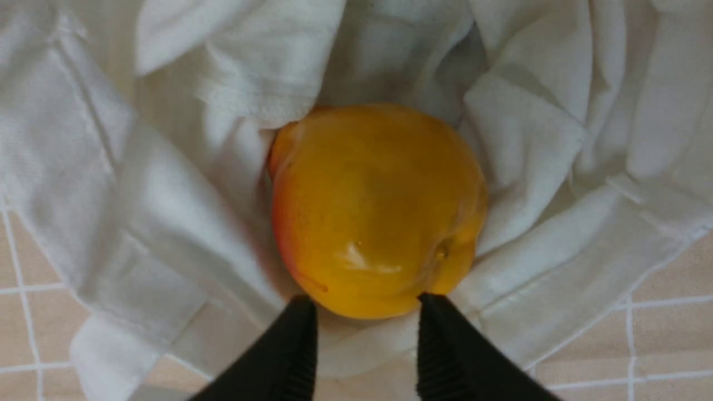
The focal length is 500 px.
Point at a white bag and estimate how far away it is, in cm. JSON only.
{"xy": [154, 87], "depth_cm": 16.0}
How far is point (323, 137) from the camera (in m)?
0.165
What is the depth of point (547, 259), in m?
0.186
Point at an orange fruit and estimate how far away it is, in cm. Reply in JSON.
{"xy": [380, 195], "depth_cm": 15.3}
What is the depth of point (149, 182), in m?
0.163
